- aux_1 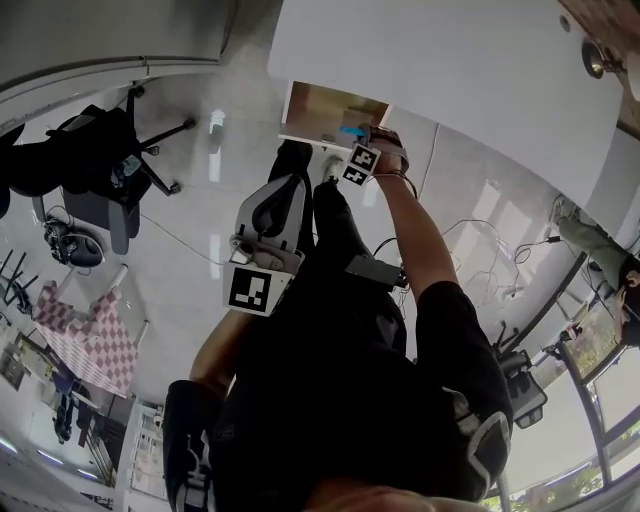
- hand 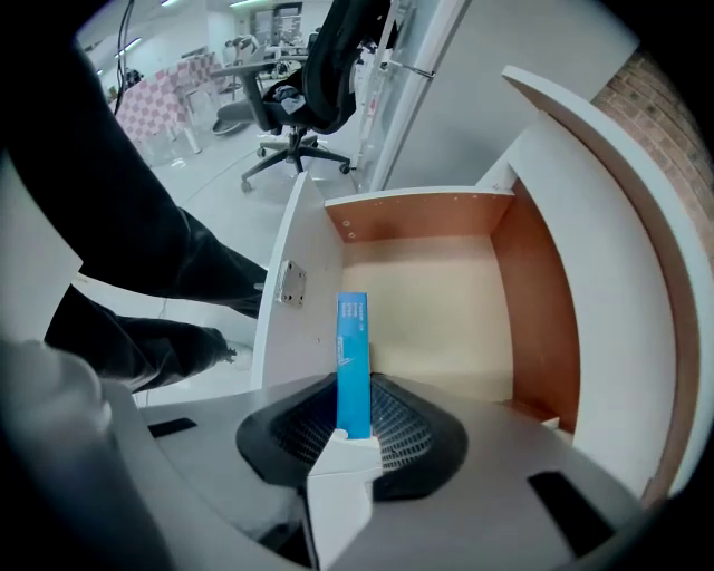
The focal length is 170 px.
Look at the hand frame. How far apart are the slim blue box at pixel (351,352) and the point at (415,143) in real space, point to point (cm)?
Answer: 60.3
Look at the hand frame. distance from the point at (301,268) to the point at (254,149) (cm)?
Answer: 158.4
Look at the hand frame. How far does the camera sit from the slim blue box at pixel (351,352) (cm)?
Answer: 10.1
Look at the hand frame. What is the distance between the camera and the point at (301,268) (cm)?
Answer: 16.9
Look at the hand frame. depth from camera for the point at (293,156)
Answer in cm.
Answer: 73.1
